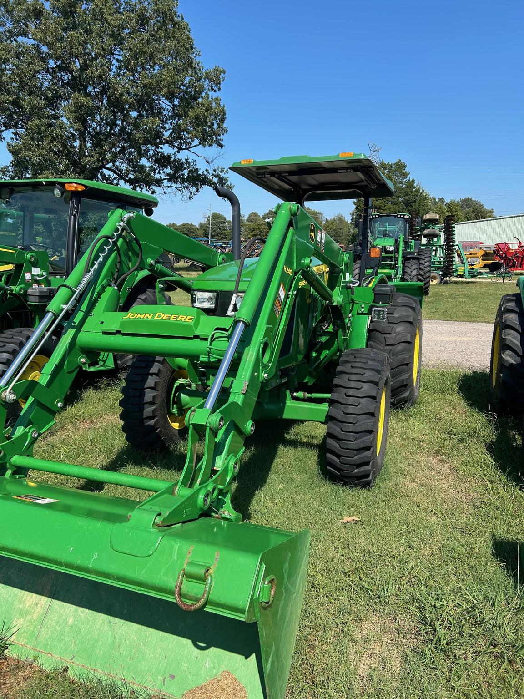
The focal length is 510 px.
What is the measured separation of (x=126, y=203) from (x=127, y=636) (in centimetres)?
559

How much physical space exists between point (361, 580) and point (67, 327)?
2.31m

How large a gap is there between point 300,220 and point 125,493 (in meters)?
2.33

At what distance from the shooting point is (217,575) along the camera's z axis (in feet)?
5.95

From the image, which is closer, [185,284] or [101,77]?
[185,284]

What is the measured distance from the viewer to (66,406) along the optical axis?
19.1 ft

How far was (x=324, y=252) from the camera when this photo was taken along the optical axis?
13.8ft

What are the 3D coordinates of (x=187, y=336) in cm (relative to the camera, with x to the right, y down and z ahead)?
(-45, -8, 314)

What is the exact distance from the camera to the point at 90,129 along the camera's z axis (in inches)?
832

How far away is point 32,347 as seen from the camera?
2959 mm

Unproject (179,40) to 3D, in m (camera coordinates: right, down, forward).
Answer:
(-3.50, -13.15, 21.91)

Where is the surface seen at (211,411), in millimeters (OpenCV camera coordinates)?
(-241, 295, 2461)

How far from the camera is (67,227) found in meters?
6.09

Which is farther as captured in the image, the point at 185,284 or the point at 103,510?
the point at 185,284

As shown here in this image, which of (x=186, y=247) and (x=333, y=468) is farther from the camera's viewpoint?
(x=186, y=247)

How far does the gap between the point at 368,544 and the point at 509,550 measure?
82cm

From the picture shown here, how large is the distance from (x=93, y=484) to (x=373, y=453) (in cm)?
210

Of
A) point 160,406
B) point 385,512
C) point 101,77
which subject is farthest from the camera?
point 101,77

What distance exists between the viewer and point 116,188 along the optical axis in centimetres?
634

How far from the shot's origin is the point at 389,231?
16.5 meters

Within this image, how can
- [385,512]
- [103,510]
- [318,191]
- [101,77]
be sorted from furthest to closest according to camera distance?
[101,77] > [318,191] > [385,512] > [103,510]

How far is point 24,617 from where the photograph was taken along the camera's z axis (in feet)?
8.01

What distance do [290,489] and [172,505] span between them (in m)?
1.85
